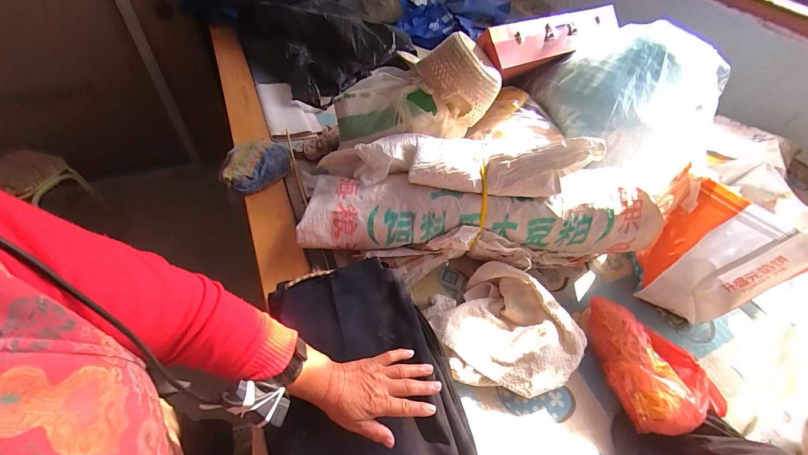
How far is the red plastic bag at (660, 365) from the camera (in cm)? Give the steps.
Edge pixels: (600, 296), (685, 433)
True span ≈ 29.5 cm
Apparent span = √((685 - 600)² + (433 - 296)²) = 161 px
Focal length ≈ 340 px
Distance from the camera = focal length · true span / apparent span = 340 · 29.5 / 161 = 62.3 cm
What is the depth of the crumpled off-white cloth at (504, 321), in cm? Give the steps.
Edge pixels: (478, 267), (555, 389)
True span ≈ 26.2 cm
Apparent span = √((555 - 478)² + (389 - 267)²) = 144 px
Distance from the camera = focal length · true span / apparent span = 340 · 26.2 / 144 = 61.9 cm
